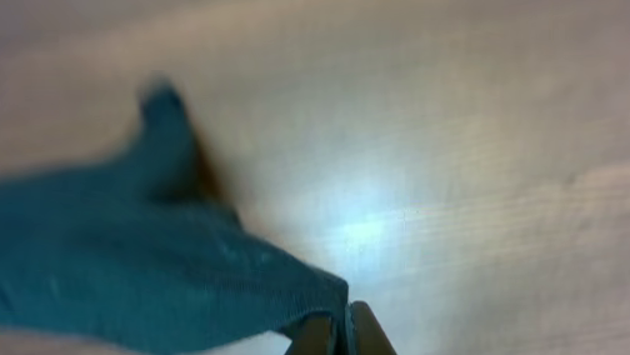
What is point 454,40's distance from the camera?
20.87 inches

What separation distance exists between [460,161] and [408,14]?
225 millimetres

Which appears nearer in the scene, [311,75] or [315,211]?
[315,211]

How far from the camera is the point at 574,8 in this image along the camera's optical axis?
516mm

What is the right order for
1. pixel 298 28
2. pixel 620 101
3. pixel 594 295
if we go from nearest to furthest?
pixel 594 295 < pixel 620 101 < pixel 298 28

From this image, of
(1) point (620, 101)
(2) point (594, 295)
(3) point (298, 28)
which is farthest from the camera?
(3) point (298, 28)

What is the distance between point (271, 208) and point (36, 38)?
461 mm

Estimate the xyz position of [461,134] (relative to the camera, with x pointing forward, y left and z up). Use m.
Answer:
(0.492, -0.183, 0.053)

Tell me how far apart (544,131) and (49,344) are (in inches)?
25.46

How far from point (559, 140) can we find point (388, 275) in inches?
10.38

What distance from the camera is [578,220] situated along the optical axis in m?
0.44

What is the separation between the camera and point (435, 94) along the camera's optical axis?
0.51 metres

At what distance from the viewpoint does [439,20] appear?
542 millimetres

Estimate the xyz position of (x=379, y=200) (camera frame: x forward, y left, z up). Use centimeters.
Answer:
(48.5, -7.8, -2.8)

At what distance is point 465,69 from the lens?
0.52 m

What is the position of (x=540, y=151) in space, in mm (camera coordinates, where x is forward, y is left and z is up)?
(470, -272, 31)

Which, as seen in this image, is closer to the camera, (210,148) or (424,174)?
(424,174)

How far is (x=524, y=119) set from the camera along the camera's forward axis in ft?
1.59

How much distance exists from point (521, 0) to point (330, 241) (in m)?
0.42

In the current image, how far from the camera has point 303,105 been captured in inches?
21.17

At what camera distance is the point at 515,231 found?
17.66 inches

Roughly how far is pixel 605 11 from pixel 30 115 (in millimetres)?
809

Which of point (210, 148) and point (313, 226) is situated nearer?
point (313, 226)
